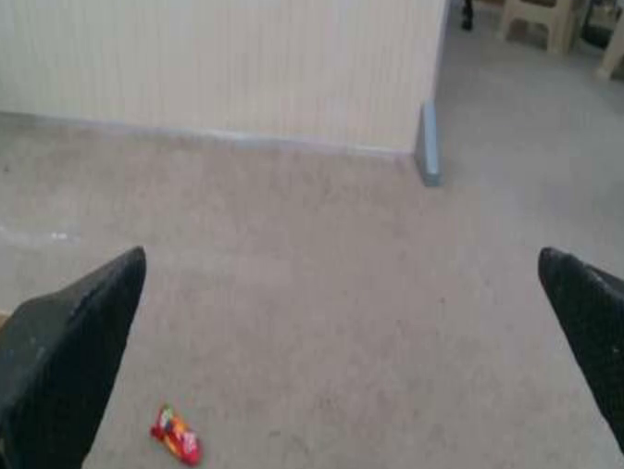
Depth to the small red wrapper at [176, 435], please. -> Approximately 0.49 metres
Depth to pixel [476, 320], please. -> Approximately 0.70 metres
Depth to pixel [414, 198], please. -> Approximately 0.99 metres
